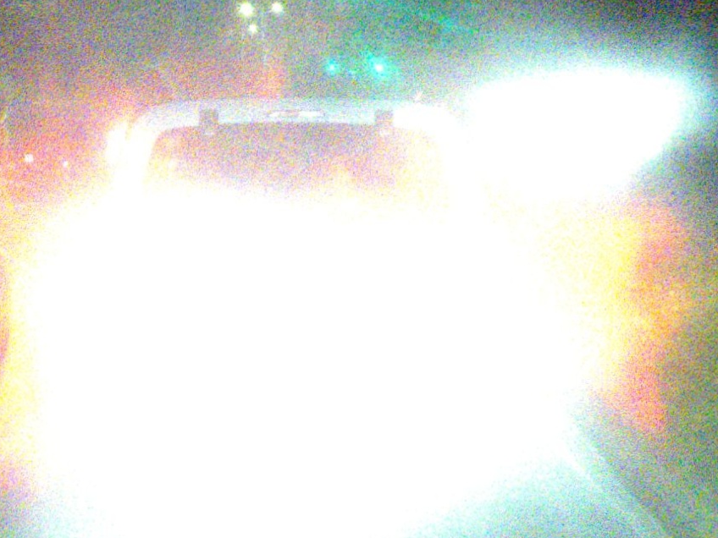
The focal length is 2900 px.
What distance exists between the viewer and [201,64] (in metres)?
11.2

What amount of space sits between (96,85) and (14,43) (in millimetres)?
354

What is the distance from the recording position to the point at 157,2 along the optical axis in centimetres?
1123

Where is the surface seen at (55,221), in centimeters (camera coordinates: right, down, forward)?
(-117, -18, 1119)

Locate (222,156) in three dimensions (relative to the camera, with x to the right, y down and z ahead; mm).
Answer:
(-529, -430, 11195)

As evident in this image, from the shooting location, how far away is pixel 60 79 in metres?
11.2

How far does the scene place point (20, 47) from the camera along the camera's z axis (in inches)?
440

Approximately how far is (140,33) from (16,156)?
0.68m

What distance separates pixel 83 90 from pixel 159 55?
33cm

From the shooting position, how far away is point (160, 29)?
11.2 meters

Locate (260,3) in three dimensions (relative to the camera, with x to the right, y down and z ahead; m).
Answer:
(-0.38, -1.03, 11.27)

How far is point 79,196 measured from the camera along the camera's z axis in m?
11.2

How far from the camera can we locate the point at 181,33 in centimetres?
1124

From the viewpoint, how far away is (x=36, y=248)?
36.5 feet

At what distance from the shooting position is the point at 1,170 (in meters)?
11.2
